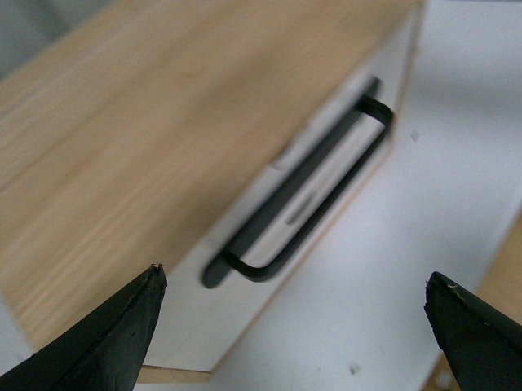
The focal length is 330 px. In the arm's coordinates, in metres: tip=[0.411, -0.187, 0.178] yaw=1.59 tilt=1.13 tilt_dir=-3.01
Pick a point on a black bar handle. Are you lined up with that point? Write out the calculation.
Black bar handle: pixel (249, 273)
Spot straight below the gripper: (324, 370)
Gap right in the picture ~ -0.035 m
Gap up in the picture ~ 0.036 m
Picture right, in the arm's axes = (cos(yaw), sin(yaw)) = (cos(1.59), sin(1.59)) = (-0.019, 1.000)
Picture up, in the arm's axes = (-sin(yaw), cos(yaw)) = (-1.000, -0.019)
Move = gap right * picture right + gap up * picture up = -0.035 * (-0.019, 1.000) + 0.036 * (-1.000, -0.019) = (-0.035, -0.036) m
Target = tip + move = (0.411, -0.187) + (-0.035, -0.036) = (0.376, -0.223) m
Length of the move = sqrt((-0.035)**2 + (-0.036)**2) = 0.050 m
Lined up (within 0.02 m)? 0.050 >= 0.02, so no
